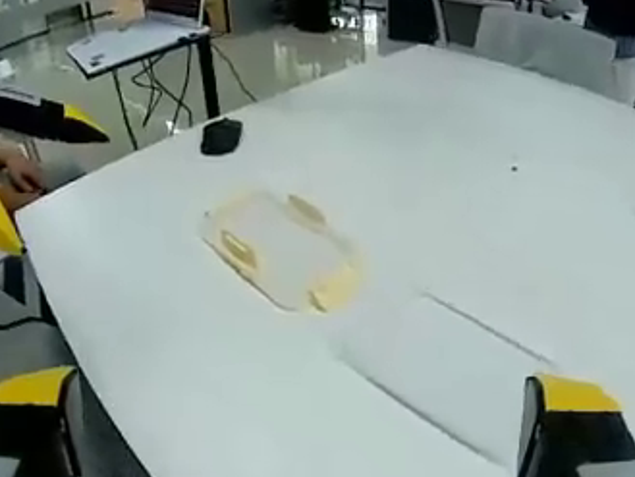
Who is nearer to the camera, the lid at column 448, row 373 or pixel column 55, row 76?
The lid at column 448, row 373
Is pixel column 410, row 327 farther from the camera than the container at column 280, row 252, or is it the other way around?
The container at column 280, row 252
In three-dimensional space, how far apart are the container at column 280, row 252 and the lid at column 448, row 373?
~21.5 cm
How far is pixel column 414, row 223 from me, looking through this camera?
~46.8 cm
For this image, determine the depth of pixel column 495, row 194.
~50.9 cm
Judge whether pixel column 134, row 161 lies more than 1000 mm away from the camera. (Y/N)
N
